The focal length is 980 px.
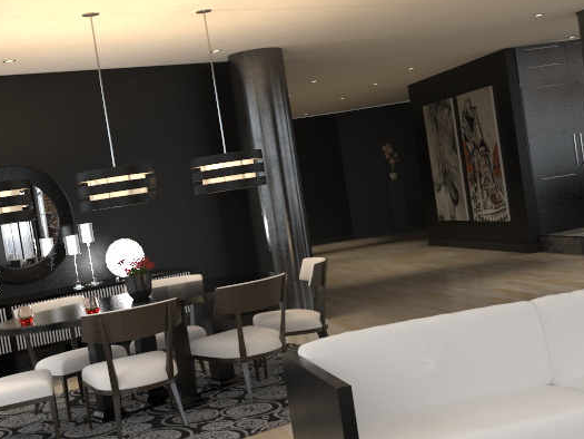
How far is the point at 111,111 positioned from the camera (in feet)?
30.7

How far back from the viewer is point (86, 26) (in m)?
7.07

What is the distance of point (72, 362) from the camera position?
21.9 feet

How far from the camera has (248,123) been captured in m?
9.62

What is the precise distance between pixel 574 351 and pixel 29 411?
4.61 m

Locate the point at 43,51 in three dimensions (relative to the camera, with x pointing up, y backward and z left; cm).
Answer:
(135, -787, 200)

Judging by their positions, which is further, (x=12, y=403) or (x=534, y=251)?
(x=534, y=251)

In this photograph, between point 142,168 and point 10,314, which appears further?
point 10,314

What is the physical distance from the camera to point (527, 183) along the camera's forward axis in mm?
13108

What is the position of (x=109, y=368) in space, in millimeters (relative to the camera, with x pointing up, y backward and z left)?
(-895, -5882, 1100)

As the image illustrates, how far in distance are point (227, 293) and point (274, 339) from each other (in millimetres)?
512

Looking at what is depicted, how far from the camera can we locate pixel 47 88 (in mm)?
8982

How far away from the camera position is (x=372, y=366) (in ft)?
12.1

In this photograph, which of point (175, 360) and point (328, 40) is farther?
point (328, 40)

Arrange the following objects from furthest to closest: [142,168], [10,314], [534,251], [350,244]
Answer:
[350,244]
[534,251]
[10,314]
[142,168]

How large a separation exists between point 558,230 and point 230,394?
302 inches

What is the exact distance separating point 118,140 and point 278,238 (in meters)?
1.81

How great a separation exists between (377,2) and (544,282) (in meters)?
3.77

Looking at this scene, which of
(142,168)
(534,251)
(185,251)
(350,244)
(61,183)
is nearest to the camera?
(142,168)

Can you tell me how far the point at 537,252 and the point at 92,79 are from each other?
668 cm

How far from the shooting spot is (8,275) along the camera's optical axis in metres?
8.64

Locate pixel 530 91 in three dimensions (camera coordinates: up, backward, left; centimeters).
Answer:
(168, -1309, -315)

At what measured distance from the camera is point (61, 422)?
21.8 ft
